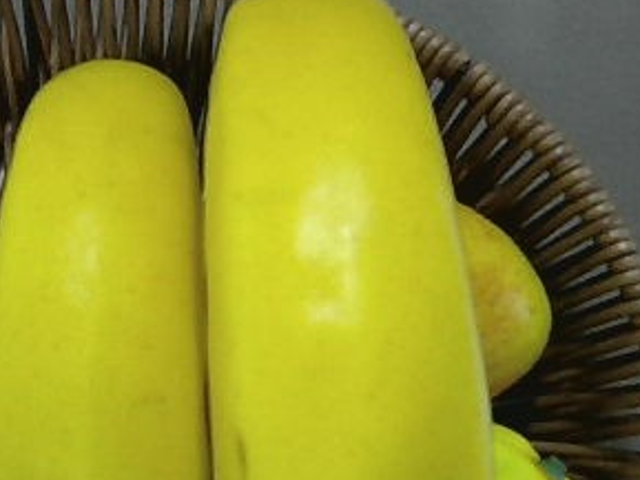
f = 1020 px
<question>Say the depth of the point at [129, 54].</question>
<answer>That's 25.0 cm.</answer>
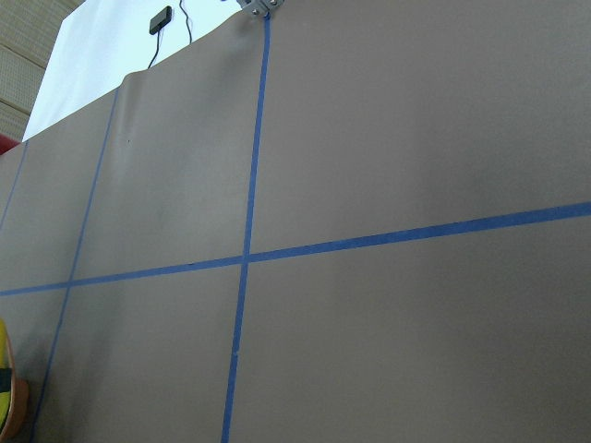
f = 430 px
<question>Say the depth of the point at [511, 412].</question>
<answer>That's 29.4 cm.</answer>
